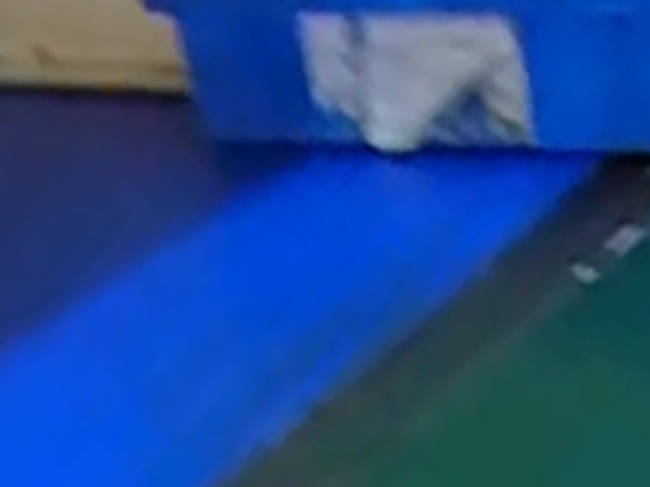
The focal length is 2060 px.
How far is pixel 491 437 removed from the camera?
73.4cm

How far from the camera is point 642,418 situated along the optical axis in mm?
705

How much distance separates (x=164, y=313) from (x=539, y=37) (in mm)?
188

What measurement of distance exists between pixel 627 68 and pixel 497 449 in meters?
0.164

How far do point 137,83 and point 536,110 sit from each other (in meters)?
0.267

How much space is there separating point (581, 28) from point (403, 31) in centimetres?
7.8

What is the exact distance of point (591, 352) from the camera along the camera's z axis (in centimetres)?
71.5

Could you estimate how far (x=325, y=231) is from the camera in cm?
85.0

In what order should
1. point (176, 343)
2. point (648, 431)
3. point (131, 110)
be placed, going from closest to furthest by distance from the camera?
point (648, 431) < point (176, 343) < point (131, 110)

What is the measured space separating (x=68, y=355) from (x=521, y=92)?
21.1cm

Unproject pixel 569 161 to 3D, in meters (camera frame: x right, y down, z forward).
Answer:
(0.099, -0.033, 0.830)

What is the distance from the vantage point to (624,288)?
712 mm

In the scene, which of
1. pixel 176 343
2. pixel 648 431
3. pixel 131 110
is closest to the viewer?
pixel 648 431

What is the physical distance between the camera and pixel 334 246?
84.7 cm

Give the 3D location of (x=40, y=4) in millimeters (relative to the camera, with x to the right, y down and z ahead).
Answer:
(-141, -119, 1047)

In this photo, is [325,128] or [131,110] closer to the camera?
[325,128]

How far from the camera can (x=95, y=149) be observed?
928 mm

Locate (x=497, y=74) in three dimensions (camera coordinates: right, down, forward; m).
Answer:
(0.069, -0.068, 0.825)

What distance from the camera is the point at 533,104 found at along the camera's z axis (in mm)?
827

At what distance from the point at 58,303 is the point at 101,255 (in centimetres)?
2.8

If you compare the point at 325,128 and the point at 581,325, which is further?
the point at 325,128

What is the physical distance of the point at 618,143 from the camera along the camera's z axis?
0.815 meters

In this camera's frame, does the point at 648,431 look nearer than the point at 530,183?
Yes
